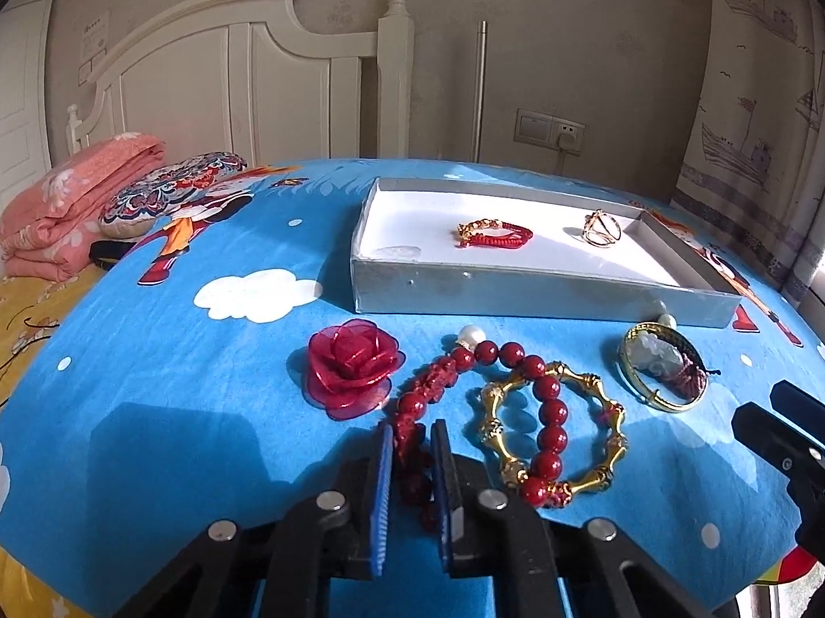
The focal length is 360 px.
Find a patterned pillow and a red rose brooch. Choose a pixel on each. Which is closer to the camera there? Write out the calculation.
Patterned pillow: pixel (133, 211), depth ~ 48.5 cm
Red rose brooch: pixel (354, 358), depth ~ 14.0 cm
Depths: 14.0 < 48.5
Closer: red rose brooch
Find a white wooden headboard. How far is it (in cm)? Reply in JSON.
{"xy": [226, 70], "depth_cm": 66.3}
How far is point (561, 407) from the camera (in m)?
0.131
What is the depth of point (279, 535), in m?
0.060
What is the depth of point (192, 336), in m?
0.174
